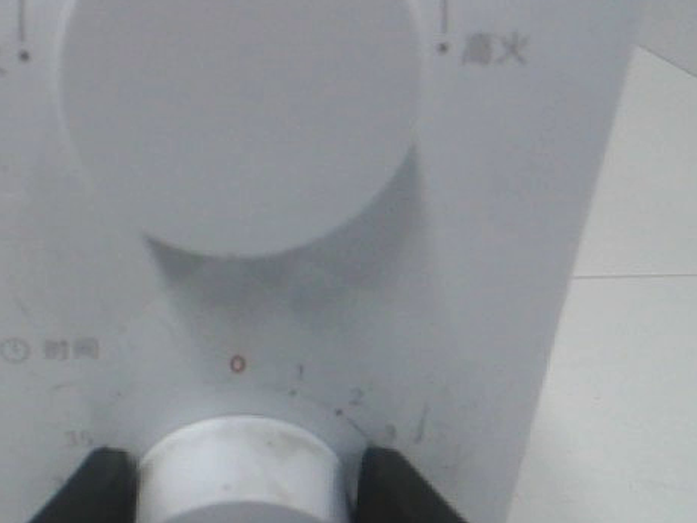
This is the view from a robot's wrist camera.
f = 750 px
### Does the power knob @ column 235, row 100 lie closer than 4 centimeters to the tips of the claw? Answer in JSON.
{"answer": false}

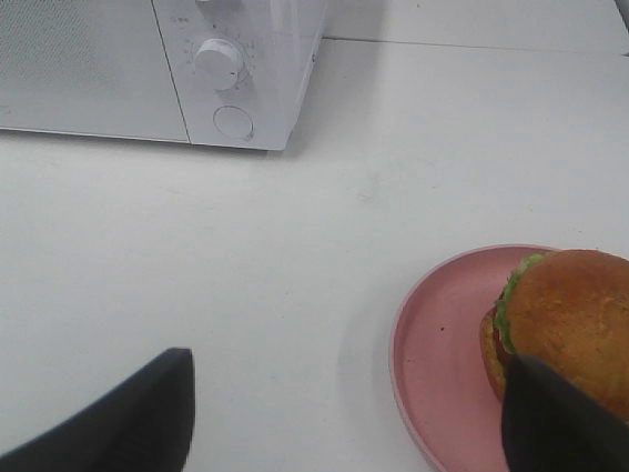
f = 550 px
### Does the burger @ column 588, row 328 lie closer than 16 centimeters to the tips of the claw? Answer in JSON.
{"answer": false}

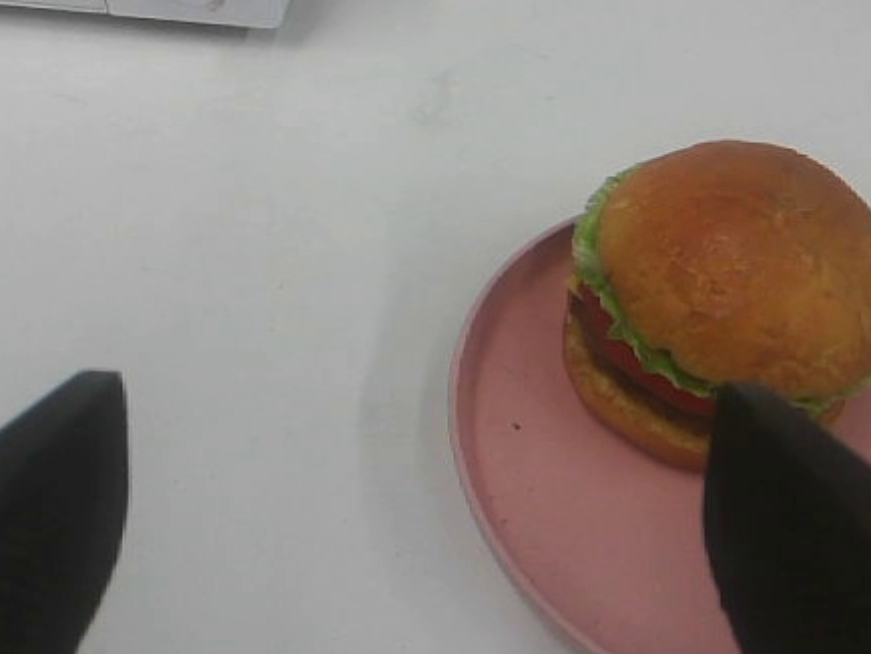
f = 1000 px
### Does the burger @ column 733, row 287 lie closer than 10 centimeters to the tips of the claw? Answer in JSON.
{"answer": false}

